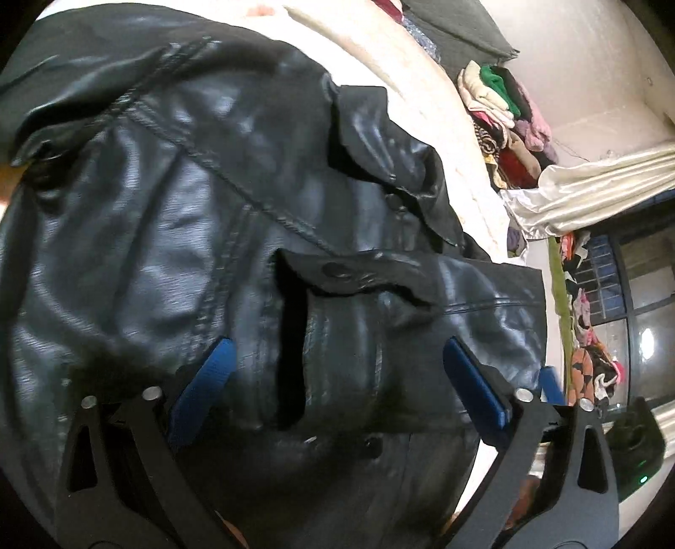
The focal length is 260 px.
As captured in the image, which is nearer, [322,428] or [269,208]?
[322,428]

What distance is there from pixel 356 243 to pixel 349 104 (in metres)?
0.13

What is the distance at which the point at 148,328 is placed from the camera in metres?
0.09

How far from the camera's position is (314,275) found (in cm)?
12.8

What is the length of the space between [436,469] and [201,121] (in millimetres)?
332

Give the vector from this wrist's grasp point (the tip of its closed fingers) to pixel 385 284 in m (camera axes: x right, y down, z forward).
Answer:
(0.026, -0.027, 0.009)

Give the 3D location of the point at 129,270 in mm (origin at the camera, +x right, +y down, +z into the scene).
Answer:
(-86, 1, 82)

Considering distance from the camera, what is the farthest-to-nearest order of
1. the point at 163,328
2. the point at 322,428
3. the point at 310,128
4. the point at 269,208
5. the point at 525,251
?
the point at 525,251 → the point at 310,128 → the point at 269,208 → the point at 322,428 → the point at 163,328

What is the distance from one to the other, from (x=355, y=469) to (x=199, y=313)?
128 mm

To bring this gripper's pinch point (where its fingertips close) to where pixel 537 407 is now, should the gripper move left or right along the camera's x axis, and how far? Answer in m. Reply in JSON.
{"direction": "right", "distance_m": 0.063}

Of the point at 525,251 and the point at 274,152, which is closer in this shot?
the point at 274,152

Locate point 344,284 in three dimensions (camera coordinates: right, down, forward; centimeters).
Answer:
(0.4, 0.8, 12.8)

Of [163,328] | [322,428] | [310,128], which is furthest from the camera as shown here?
[310,128]

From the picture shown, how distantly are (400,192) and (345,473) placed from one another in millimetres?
230

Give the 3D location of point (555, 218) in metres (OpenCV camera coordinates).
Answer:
(1.536, -0.358, 1.318)

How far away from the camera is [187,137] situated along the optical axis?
4.08 inches

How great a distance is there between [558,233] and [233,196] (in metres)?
2.13

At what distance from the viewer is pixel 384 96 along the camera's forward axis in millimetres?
230

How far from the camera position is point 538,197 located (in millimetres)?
1395

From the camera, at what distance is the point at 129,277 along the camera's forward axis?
0.269 ft

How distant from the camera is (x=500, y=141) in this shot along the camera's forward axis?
48.88 inches

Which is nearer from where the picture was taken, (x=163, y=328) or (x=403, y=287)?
(x=163, y=328)

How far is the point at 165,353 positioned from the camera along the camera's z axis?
8.7 cm

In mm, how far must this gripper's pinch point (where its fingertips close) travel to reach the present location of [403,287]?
47

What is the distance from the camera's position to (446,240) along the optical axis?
26.5 centimetres

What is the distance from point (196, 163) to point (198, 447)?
13.2 centimetres

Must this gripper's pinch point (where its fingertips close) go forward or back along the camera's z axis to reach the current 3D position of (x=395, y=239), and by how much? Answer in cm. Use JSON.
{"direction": "forward", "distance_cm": 8.9}
